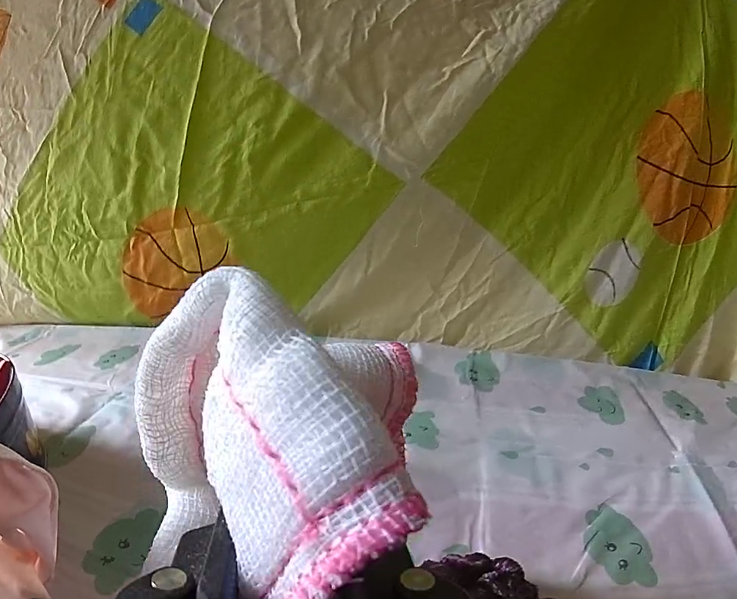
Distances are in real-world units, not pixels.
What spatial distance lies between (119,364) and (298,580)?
429 millimetres

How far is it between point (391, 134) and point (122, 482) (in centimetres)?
35.2

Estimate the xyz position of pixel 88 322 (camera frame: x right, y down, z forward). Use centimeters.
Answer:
(-36.2, 2.0, 50.6)

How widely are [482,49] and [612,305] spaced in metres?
0.271

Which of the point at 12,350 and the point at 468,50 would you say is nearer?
the point at 468,50

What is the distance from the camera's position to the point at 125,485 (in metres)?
0.234

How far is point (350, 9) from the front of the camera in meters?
0.354

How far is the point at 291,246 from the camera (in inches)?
17.34

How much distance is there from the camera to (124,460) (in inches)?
10.17

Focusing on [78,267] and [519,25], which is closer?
[519,25]

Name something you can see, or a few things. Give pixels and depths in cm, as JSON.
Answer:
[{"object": "white gauze cloth", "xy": [282, 414], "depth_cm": 7.4}, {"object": "cloud-print sheet", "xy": [611, 458], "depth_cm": 27.4}, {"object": "dark purple scrunchie", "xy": [485, 571], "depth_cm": 15.8}]

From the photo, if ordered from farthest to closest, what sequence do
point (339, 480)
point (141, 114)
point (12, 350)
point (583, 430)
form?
point (12, 350)
point (141, 114)
point (583, 430)
point (339, 480)

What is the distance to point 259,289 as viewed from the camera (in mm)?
93

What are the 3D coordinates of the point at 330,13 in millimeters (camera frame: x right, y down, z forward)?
(-21, -267, 356)

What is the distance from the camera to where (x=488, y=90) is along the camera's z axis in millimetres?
365

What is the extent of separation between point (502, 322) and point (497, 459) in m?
0.198

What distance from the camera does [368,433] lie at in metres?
0.071

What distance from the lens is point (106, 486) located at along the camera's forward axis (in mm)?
231
